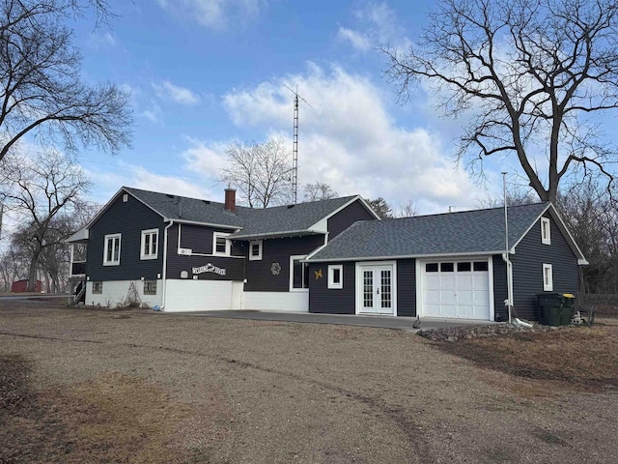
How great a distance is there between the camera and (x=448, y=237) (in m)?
19.3

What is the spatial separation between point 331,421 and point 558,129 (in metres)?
27.6

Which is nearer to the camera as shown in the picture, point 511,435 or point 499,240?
point 511,435

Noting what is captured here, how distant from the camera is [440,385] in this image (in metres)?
7.95

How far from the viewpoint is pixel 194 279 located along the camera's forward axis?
2403 centimetres

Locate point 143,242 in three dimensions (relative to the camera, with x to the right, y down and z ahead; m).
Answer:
(-8.19, 0.50, 24.89)

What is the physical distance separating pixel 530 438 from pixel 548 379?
4051 mm

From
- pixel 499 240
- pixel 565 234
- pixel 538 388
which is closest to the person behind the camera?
pixel 538 388

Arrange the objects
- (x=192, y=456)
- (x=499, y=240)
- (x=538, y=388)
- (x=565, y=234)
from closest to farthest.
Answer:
(x=192, y=456), (x=538, y=388), (x=499, y=240), (x=565, y=234)

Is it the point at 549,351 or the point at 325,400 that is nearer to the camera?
the point at 325,400

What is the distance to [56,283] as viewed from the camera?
73.4 meters

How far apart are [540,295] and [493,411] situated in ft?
40.9

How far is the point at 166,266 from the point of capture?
2308cm

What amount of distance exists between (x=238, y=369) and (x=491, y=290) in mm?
11124

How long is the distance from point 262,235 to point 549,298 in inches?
505

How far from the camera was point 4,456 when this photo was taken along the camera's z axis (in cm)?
457

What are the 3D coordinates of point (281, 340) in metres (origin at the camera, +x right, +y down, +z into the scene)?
(-0.68, 2.68, 12.41)

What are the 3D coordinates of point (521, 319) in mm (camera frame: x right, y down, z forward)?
(7297, 2995, 17250)

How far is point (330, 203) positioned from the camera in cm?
2566

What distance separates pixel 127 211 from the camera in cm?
2625

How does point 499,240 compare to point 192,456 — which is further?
point 499,240

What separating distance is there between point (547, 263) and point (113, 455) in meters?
19.0

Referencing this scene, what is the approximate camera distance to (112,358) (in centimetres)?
965
